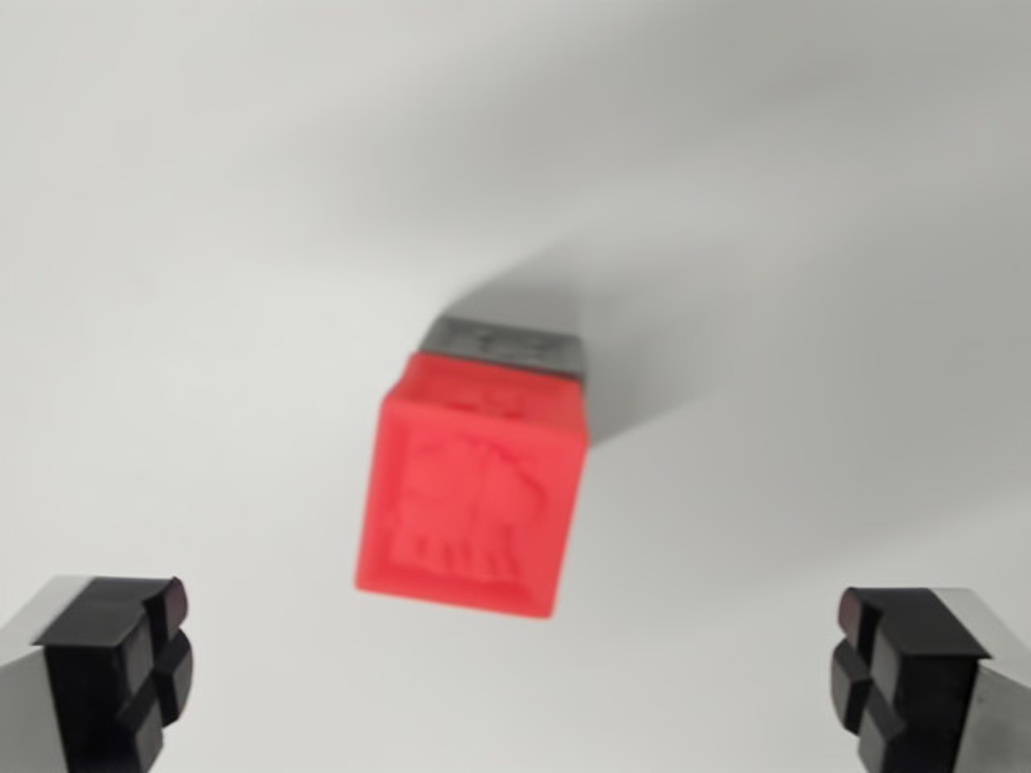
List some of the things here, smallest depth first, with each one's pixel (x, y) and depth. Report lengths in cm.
1. red block: [477, 466]; 21.1 cm
2. gray block: [546, 353]; 28.7 cm

